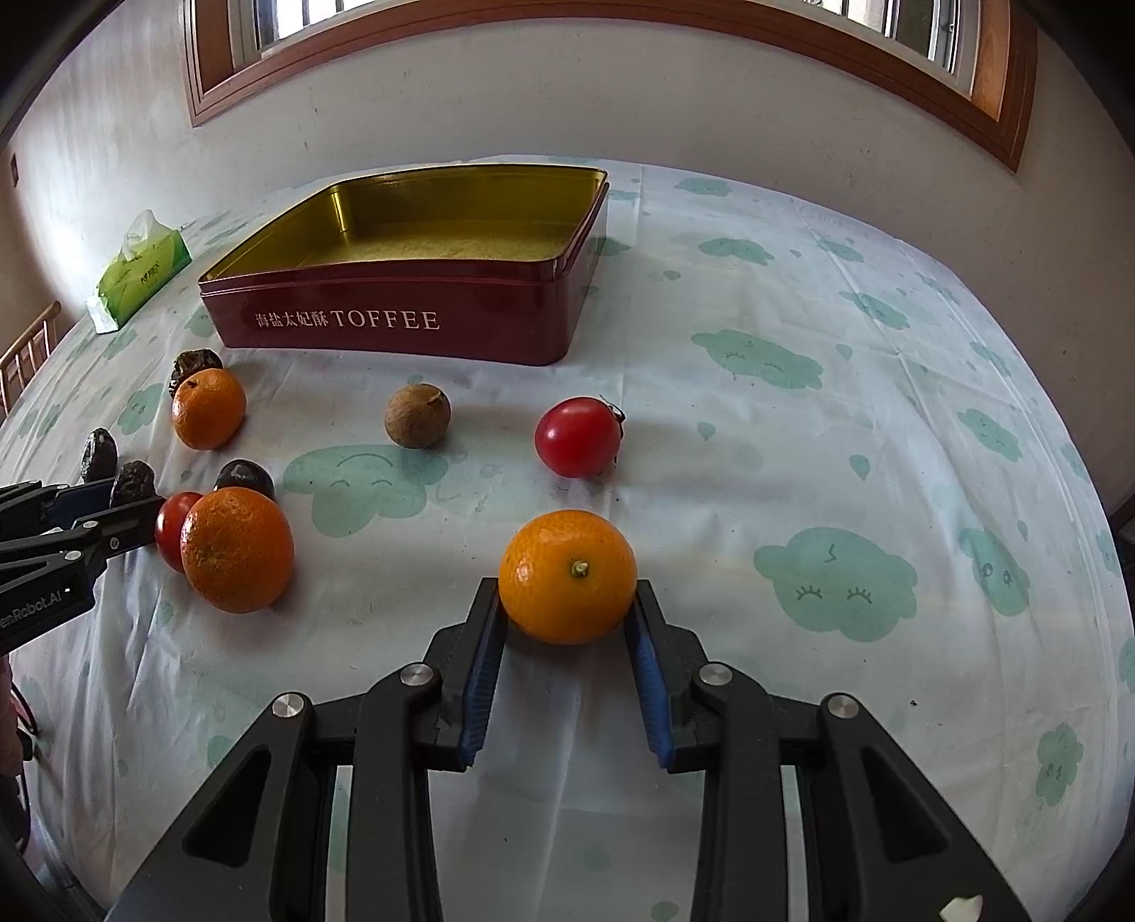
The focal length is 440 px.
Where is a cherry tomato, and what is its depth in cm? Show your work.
Pixel: (581, 430)
Edge pixels: (537, 425), (618, 448)
Size in the image = √((618 − 537)² + (448 − 425)²) = 84 px
Actual size ≈ 2.8 cm
Depth = focal length × actual size ÷ size in the image = 440 × 2.8 ÷ 84 = 14.7 cm
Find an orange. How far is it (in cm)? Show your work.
Pixel: (569, 574)
Edge pixels: (499, 576), (636, 576)
Size in the image = 636 − 499 = 137 px
Actual size ≈ 3.3 cm
Depth = focal length × actual size ÷ size in the image = 440 × 3.3 ÷ 137 = 10.6 cm
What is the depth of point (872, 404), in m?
0.19
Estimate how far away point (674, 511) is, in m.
0.15
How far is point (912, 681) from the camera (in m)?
0.11
